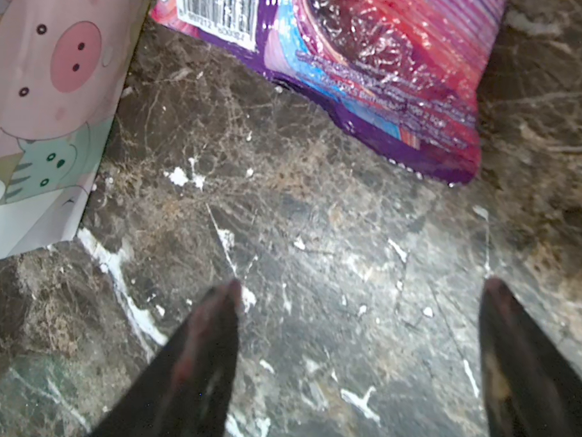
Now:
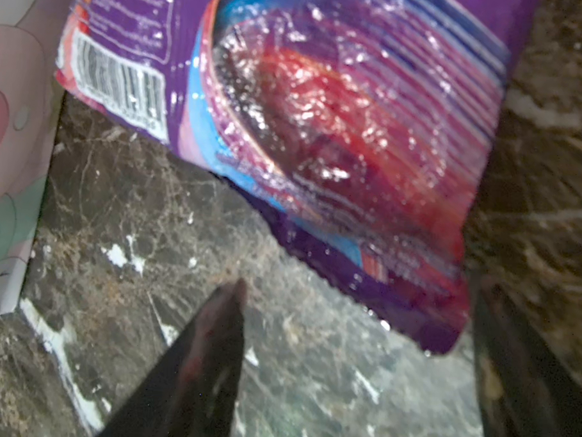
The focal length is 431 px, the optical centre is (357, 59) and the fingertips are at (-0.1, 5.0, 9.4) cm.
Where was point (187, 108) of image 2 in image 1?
[276, 18]
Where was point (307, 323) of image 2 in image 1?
[348, 207]
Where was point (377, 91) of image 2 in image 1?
out of view
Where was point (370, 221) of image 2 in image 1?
[411, 88]
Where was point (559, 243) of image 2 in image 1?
[544, 117]
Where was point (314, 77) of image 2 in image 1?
out of view
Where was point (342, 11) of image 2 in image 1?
out of view
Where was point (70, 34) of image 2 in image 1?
out of view
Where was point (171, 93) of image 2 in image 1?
[264, 8]
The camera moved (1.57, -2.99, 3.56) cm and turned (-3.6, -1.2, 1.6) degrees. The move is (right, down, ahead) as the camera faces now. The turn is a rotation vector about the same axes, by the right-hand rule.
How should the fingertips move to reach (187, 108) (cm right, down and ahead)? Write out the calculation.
Match in image 1: (276, 18)
Lens distortion: small
With the camera's turn undone = (276, 18) rotated by (3.6, 1.2, -1.6) degrees = (283, -7)
Parallax in y = -7 - 108 = -115 px
Pixels from centre = -7 - 59 = -66 px
Depth = (focal length · move down - pixels from centre · move ahead) / parallax = (431 · (-2.99) - (-66) · 3.56) / (-115) = (-1288.69 - (-234.96)) / (-115) = -1053.73 / (-115) = 9.2 cm
Right of the camera = (x - centre x) · depth / focal length = (187 - 357) · 9.2 / 431 = -3.6 cm
Down from the camera = (y - centre y) · depth / focal length = (108 - 59) · 9.2 / 431 = 1.0 cm
From the fingertips = (right, down, depth) - fingertips = (-3.6, 1.0, 9.2) - (-0.1, 5.0, 9.4) = (-3.5, -4.0, -0.2) cm
Is that point where the fingertips would close? no
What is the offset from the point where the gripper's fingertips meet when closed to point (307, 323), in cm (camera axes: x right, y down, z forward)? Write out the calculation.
Match in image 1: (348, 207)
Lens distortion: small
With the camera's turn undone = (348, 207) rotated by (3.6, 1.2, -1.6) degrees = (361, 177)
Parallax in y = 177 - 323 = -146 px
Pixels from centre = 177 - 59 = 118 px
Depth = (focal length · move down - pixels from centre · move ahead) / parallax = (431 · (-2.99) - 118 · 3.56) / (-146) = (-1288.69 - 420.08) / (-146) = -1708.77 / (-146) = 11.7 cm
Right of the camera ≈ -1.4 cm
Down from the camera ≈ 6.7 cm
From the fingertips = (right, down, depth) - fingertips = (-1.4, 6.7, 11.7) - (-0.1, 5.0, 9.4) = (-1.3, 1.7, 2.3) cm
Is that point where the fingertips would close? no
